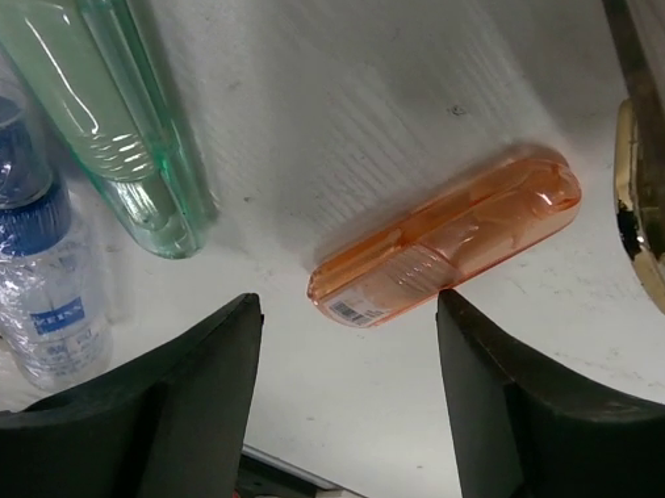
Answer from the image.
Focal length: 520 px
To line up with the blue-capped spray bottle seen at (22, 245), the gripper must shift left.
